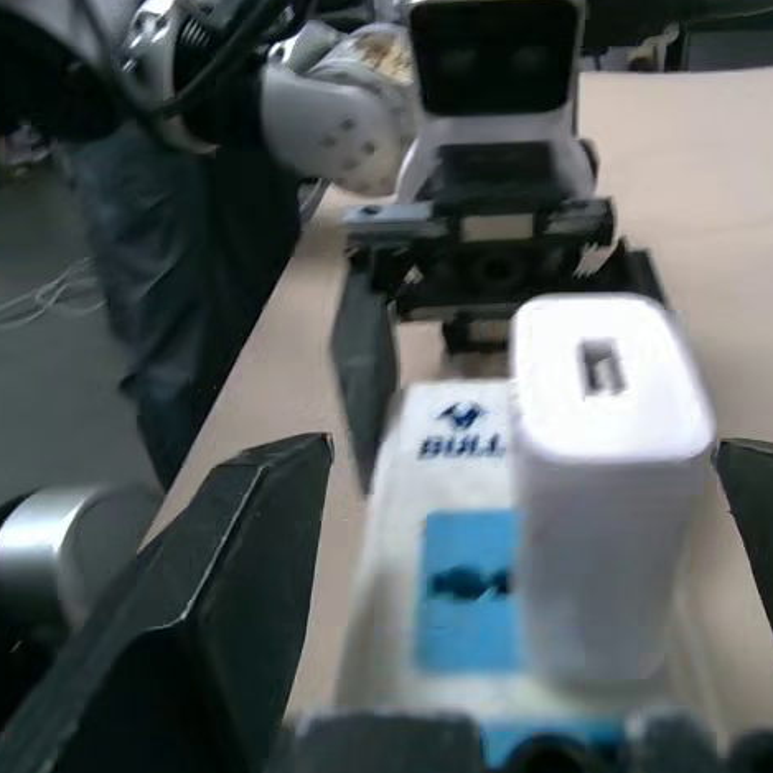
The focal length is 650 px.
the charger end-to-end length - 5.9 centimetres
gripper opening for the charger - 2.4 centimetres
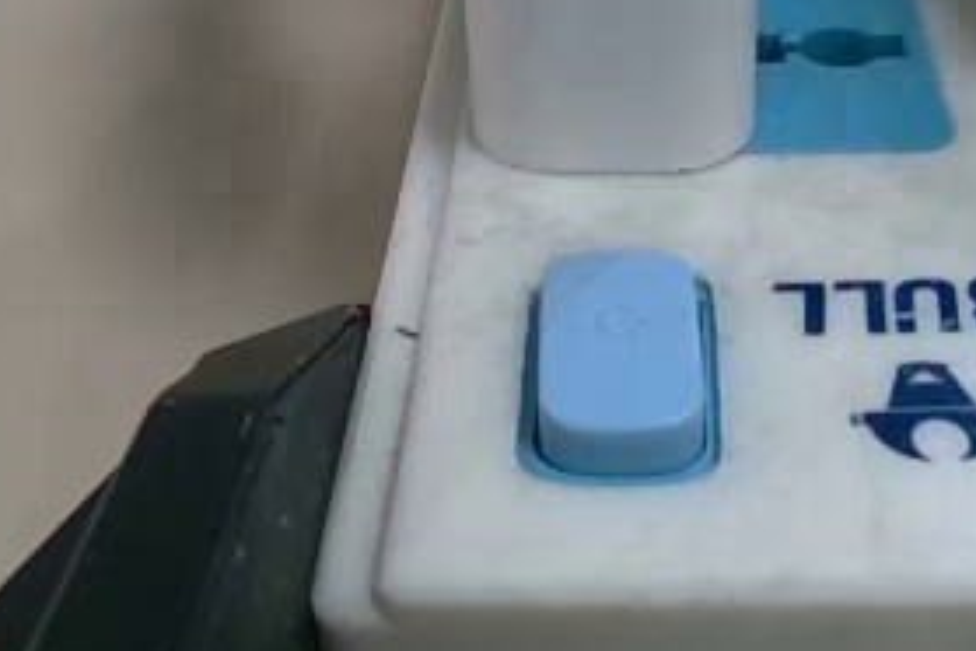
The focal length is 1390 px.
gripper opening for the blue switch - 1.2 centimetres
